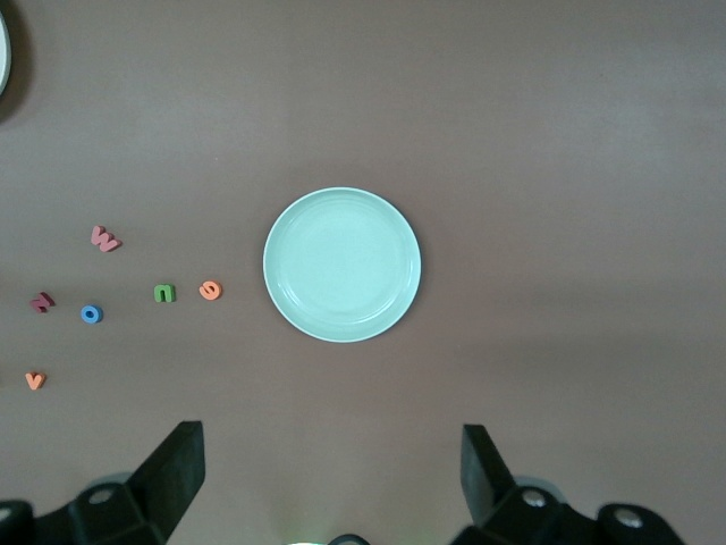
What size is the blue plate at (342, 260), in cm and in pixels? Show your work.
Actual size ~ 19.9 cm
Edge pixels: (263, 265), (420, 265)
Size in the image = 420 - 263 = 157 px
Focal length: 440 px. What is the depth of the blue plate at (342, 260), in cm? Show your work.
Distance = focal length * actual size / size in the image = 440 * 19.9 / 157 = 55.8 cm
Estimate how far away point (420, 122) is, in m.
0.538
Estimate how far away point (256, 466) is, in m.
0.645
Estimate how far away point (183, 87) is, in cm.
54.2
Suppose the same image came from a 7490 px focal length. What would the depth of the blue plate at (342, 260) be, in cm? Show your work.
Distance = focal length * actual size / size in the image = 7490 * 19.9 / 157 = 949.4 cm
